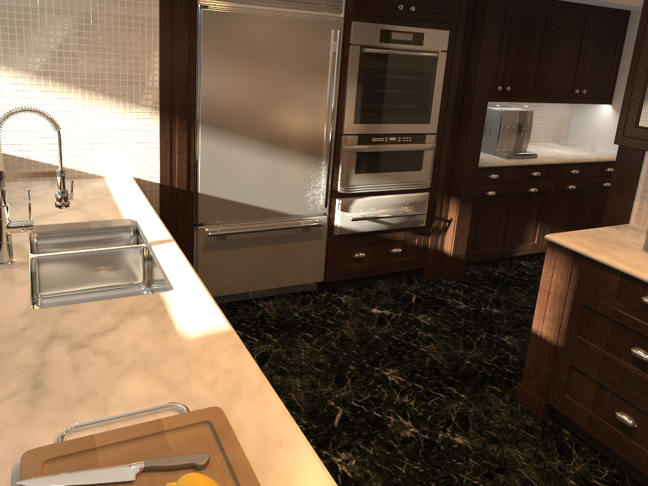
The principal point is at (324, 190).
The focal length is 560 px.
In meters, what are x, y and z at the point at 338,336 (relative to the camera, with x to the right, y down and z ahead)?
(0.09, 0.88, 3.36)

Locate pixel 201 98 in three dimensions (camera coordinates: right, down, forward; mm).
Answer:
(-690, -517, 3148)

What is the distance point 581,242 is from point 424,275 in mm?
1817

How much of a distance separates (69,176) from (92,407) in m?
2.00

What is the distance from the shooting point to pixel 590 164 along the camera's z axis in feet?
15.7

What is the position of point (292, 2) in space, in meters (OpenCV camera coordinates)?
(-0.19, -1.10, 3.27)

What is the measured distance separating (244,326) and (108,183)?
46.4 inches

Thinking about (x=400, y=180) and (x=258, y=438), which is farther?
(x=400, y=180)

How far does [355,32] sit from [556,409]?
2376mm

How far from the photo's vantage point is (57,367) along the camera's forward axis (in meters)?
1.34

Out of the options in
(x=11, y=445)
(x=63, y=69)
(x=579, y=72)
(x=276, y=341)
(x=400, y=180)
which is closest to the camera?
(x=11, y=445)

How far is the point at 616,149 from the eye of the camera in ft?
16.8

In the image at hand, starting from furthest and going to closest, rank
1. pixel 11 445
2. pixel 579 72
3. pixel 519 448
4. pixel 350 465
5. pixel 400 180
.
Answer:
pixel 579 72 → pixel 400 180 → pixel 519 448 → pixel 350 465 → pixel 11 445

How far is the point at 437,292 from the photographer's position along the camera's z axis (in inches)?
161

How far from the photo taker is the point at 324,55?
3.42 m

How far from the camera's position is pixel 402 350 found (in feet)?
10.7

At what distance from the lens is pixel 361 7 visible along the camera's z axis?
345 centimetres

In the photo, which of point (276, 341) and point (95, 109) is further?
point (276, 341)

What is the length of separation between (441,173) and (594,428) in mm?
2014

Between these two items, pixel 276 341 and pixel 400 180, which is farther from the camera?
pixel 400 180

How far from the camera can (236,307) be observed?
362 centimetres

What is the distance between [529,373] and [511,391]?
0.69 ft

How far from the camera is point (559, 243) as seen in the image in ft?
8.47
